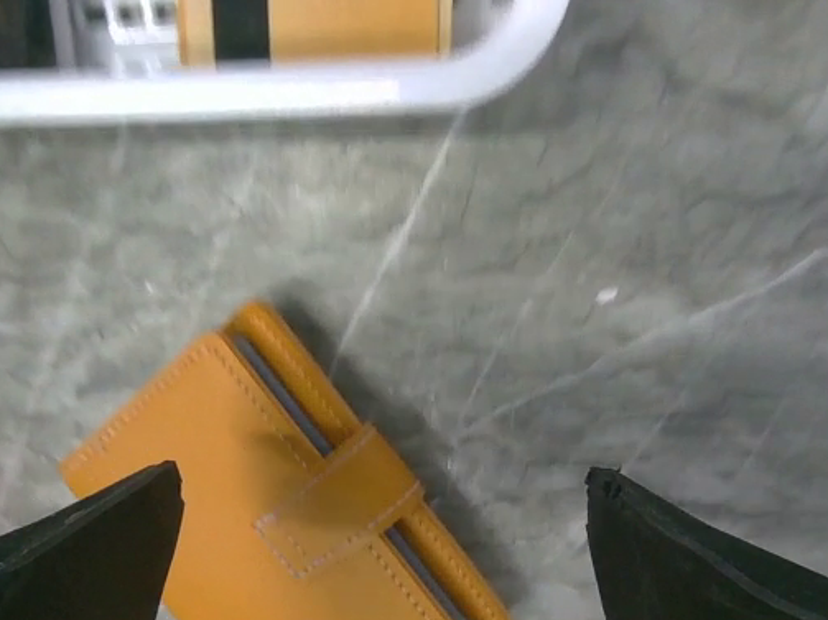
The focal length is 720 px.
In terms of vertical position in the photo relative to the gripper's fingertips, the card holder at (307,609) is further down.
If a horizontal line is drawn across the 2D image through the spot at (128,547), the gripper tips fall above it.
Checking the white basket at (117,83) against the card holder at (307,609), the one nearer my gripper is the card holder.
